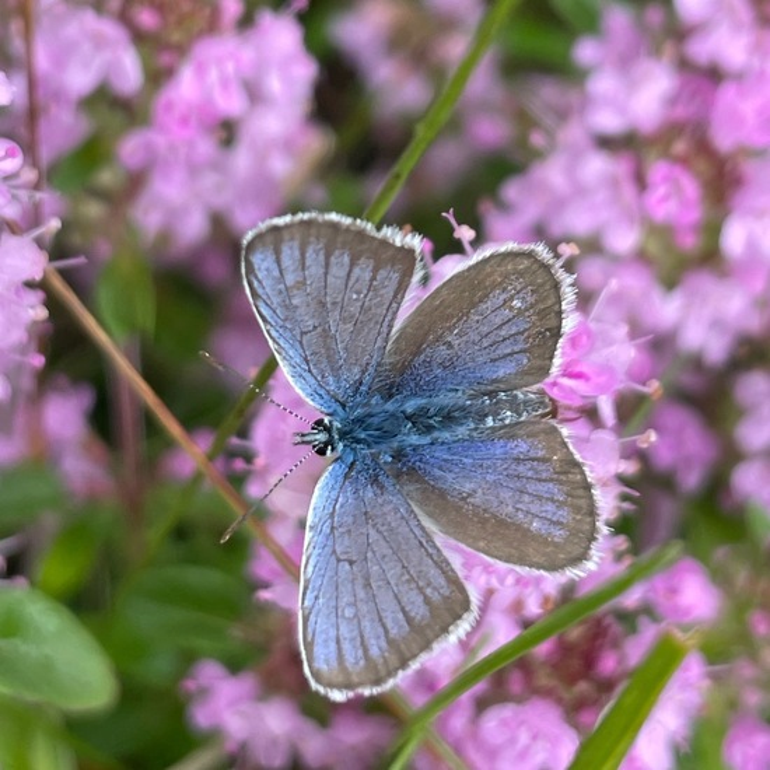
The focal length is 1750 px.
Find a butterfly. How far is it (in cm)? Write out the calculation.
Position in the image: (415, 436)
Opposite edges: (398, 230), (431, 650)
Span in pixels = √((431 - 398)² + (650 - 230)²) = 421 px
Actual span ≈ 2.1 cm
Depth = focal length · actual span / span in pixels = 1750 · 2.1 / 421 = 8.7 cm
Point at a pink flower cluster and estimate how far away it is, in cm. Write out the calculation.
Position in the image: (227, 133)
Opposite edges: (151, 237), (294, 18)
Span in pixels = √((294 - 151)² + (237 - 18)²) = 262 px
Actual span ≈ 1.7 cm
Depth = focal length · actual span / span in pixels = 1750 · 1.7 / 262 = 11.4 cm
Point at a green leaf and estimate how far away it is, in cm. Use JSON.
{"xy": [177, 619], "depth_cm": 11.3}
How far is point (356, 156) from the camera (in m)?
0.147
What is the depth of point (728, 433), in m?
0.127
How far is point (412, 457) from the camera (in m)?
0.093
